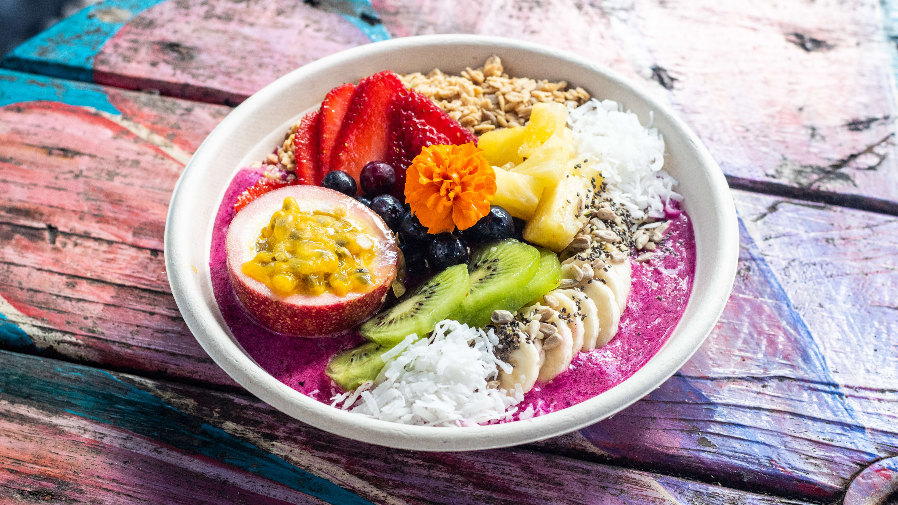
Depth reading at the kiwi slice at (419, 308) in centimeters?
=> About 23.8 centimetres
Check which of the sliced strawberry at (365, 124) and the coconut flake pile at (437, 382) is farther from the camera.
=> The sliced strawberry
At what distance from the camera does the passion fruit half appear in centimeters?
=> About 23.7 centimetres
For the surface at (787, 283) and the surface at (407, 390), which is farther from the camera?
=> The surface at (787, 283)
How far apart, point to point, are the kiwi slice at (419, 308) and the acai bowl at (453, 251) in centimeters?
=> About 2.5 centimetres
Estimate how far from the lens the acai bowl at (453, 251) is. [centimeters]
=> About 25.2 centimetres
From where this photo was taken, how far away is the surface at (867, 117) in centimeters?
=> About 33.8 centimetres
